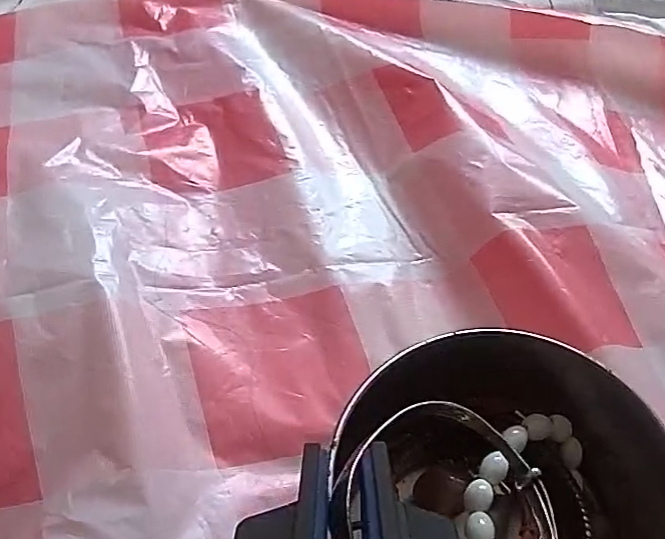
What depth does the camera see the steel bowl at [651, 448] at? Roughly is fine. The steel bowl at [651, 448] is at a depth of 15 cm.
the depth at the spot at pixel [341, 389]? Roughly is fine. The camera is separated from the spot at pixel [341, 389] by 19 cm.
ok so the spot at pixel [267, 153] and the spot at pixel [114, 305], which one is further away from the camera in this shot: Depth comparison of the spot at pixel [267, 153] and the spot at pixel [114, 305]: the farther is the spot at pixel [267, 153].
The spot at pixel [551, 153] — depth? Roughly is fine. The camera's distance to the spot at pixel [551, 153] comes out to 28 cm.
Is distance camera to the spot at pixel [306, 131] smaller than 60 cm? yes
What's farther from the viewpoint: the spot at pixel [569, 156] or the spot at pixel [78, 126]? Between the spot at pixel [569, 156] and the spot at pixel [78, 126], the more distant from the lens is the spot at pixel [569, 156].
